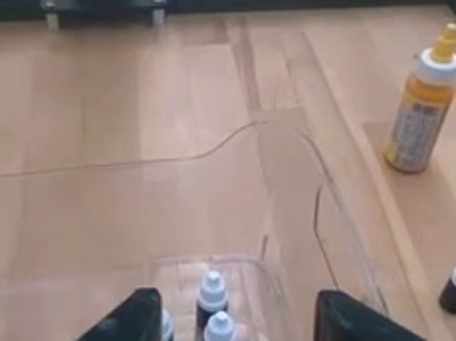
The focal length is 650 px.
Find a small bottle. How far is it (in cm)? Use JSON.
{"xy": [433, 80], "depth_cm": 45.3}
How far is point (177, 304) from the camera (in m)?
0.425
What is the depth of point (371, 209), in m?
0.485
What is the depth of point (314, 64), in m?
0.616
